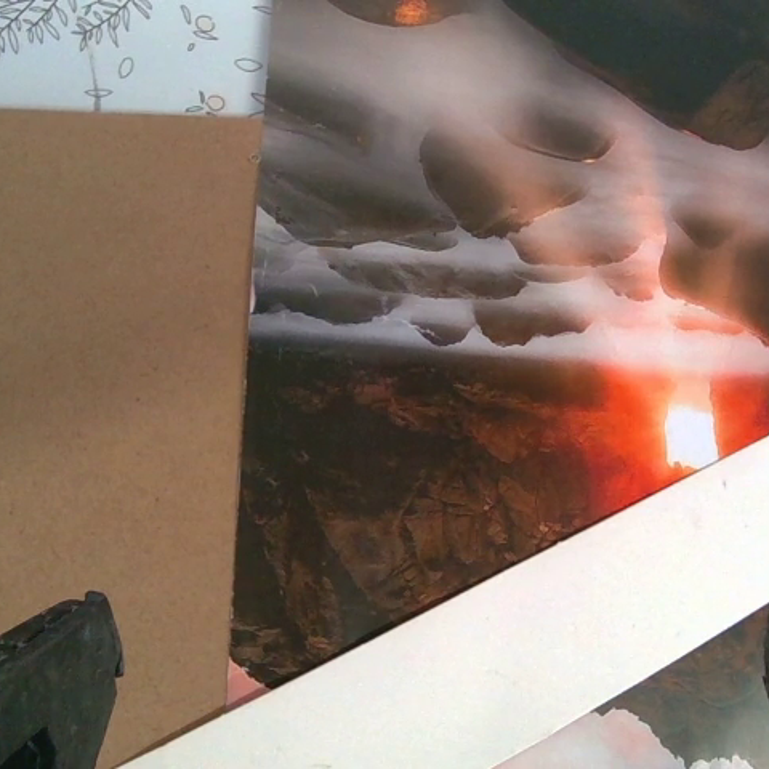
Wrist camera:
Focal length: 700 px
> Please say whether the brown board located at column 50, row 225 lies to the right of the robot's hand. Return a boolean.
false
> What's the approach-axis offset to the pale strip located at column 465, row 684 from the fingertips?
7.8 cm
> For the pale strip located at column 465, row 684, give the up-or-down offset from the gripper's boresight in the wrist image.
9.8 cm down
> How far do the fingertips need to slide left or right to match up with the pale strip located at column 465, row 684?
0.9 cm to the right
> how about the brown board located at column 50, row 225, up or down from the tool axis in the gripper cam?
up
